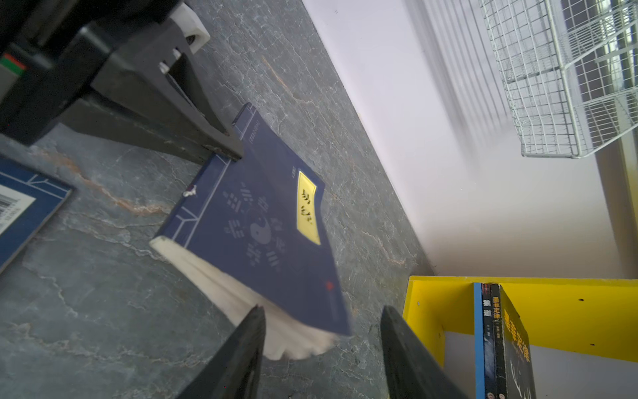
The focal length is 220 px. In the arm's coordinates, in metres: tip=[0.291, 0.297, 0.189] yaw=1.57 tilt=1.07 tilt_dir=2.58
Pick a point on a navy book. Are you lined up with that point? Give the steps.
Navy book: pixel (263, 224)
Going straight down, the gripper lands at: (263, 312)
Offset right in the image ≈ 0.003 m
Offset up in the image ≈ 0.049 m
Image right, in the arm's axes = (cos(yaw), sin(yaw)) = (cos(1.57), sin(1.57)) = (0.001, 1.000)
Image up, in the arm's axes = (-sin(yaw), cos(yaw)) = (-1.000, 0.001)
Move = offset right × image right + offset up × image up = 0.003 × (0.001, 1.000) + 0.049 × (-1.000, 0.001) = (-0.049, 0.003) m
New position = tip + move = (0.291, 0.297) + (-0.049, 0.003) = (0.242, 0.300) m
Distance to move = √((-0.049)² + 0.003²) = 0.049 m
Lined up (within 0.02 m)? 0.049 ≥ 0.02, so no
